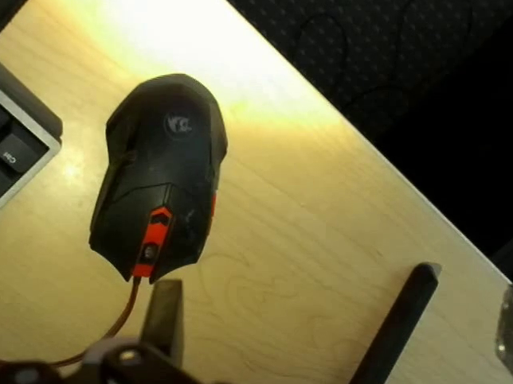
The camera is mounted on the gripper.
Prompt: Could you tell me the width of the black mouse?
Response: 2.5 inches

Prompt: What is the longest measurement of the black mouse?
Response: 4.7 inches

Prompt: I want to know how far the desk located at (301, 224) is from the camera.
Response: 15.3 inches

